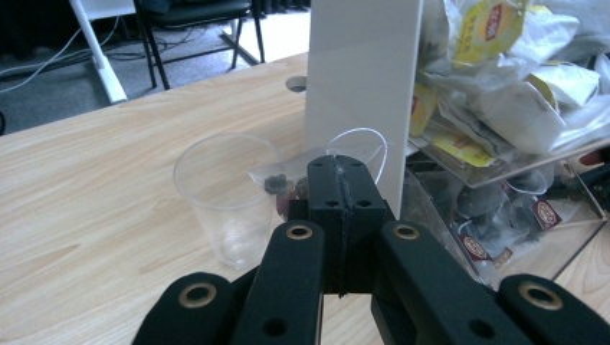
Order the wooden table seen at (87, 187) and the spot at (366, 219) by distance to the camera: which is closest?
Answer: the spot at (366, 219)
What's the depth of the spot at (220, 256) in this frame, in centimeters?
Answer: approximately 24.1 centimeters
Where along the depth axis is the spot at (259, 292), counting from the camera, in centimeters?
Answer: approximately 5.6 centimeters
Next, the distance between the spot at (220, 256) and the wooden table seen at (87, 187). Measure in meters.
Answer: approximately 0.168 meters
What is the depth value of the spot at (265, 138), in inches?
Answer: approximately 14.4 inches
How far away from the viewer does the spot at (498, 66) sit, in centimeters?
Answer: approximately 12.3 centimeters
